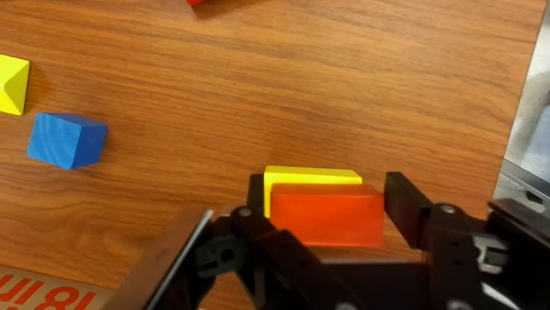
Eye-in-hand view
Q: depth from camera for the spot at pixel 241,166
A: 237mm
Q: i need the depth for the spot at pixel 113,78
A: 231mm
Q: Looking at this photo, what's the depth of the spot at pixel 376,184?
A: 234mm
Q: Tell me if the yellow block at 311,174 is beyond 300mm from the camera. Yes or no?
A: no
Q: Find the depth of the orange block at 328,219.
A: 168mm
